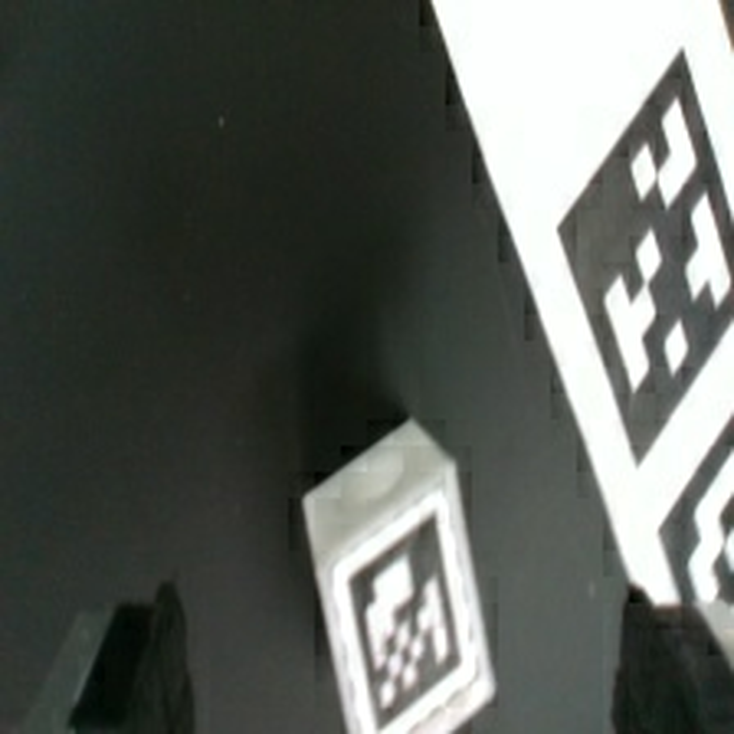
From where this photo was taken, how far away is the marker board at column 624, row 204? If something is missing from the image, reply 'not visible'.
14.5 cm
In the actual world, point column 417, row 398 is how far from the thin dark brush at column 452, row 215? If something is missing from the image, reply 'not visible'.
not visible
